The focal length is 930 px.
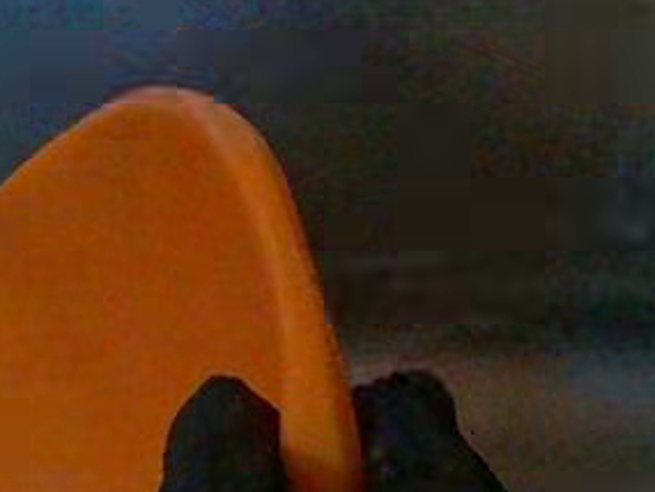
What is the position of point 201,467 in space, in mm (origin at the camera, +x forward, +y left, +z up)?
(72, 10, -18)

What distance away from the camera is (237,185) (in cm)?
11.1

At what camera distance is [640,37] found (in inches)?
11.14

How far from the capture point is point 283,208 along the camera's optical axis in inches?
4.11

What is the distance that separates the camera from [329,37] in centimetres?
28.3

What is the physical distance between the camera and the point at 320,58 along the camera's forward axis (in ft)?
0.937

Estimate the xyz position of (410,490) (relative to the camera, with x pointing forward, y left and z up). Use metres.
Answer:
(0.072, -0.006, -0.019)

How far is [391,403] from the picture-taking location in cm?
8.3

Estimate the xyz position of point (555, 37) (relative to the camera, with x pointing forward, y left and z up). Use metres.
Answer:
(0.283, -0.065, 0.060)

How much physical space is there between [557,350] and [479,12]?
0.134 metres

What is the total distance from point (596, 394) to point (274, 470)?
0.959 feet

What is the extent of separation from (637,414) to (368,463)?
28.7 centimetres

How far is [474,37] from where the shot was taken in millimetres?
283

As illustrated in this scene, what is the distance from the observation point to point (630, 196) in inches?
12.32

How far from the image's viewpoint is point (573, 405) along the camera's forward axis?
345mm
